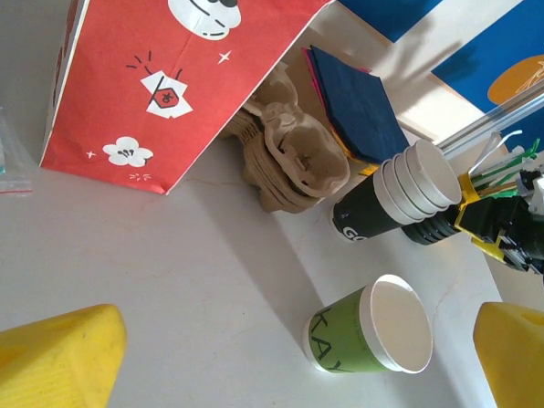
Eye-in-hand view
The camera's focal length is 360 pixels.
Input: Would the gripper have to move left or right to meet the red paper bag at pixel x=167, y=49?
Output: left
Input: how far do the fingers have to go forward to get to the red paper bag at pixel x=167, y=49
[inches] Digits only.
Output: 6.5
